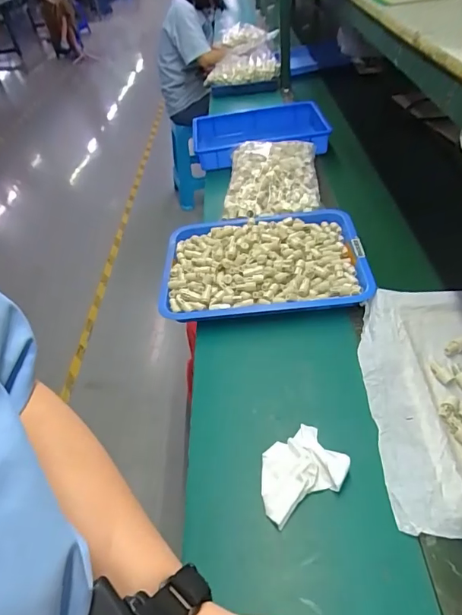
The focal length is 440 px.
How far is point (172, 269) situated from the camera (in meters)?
0.984

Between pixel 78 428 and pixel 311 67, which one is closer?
pixel 78 428

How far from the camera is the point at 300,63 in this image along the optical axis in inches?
86.74

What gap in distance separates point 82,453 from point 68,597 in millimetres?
110

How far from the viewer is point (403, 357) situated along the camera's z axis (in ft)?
2.427

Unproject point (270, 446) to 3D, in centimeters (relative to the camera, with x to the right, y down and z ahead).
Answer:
(6.0, 21.4, 68.3)

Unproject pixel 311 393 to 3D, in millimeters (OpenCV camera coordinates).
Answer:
(135, 145, 745)

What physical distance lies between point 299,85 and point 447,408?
1.999 metres

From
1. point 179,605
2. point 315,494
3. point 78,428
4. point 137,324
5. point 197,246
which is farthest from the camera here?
point 137,324

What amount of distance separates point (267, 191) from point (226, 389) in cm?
58.4

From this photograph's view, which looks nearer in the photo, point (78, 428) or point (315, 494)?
point (78, 428)

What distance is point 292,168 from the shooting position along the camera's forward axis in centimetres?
112.9

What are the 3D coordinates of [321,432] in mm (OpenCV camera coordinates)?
(140, 194, 685)

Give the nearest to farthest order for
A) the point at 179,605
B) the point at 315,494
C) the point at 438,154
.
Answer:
1. the point at 179,605
2. the point at 315,494
3. the point at 438,154

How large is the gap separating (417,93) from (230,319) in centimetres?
124.0

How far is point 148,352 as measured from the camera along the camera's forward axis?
2012 millimetres

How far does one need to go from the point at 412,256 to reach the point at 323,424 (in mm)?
697

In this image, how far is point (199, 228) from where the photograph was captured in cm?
111.9

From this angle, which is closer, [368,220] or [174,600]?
[174,600]

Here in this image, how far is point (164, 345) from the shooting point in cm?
199.9

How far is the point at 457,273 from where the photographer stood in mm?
1159

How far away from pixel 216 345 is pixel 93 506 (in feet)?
1.793

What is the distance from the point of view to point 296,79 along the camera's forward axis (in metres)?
2.197
